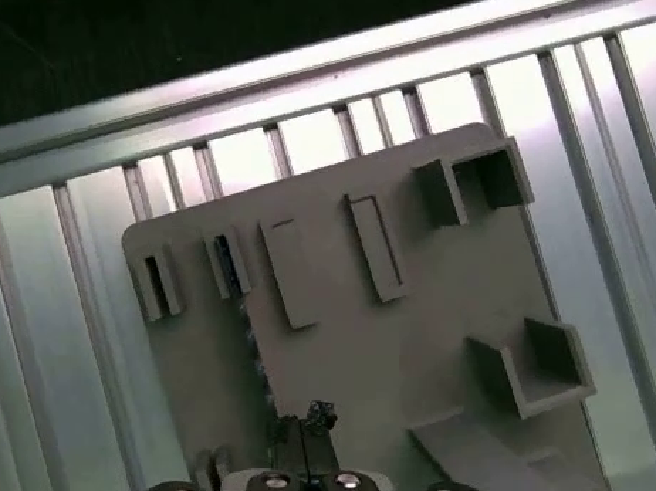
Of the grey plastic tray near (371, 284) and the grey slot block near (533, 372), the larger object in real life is the grey plastic tray.
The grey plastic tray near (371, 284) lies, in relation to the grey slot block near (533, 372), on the left side of it in the image.
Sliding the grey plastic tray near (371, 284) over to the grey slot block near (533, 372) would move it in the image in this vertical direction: down.
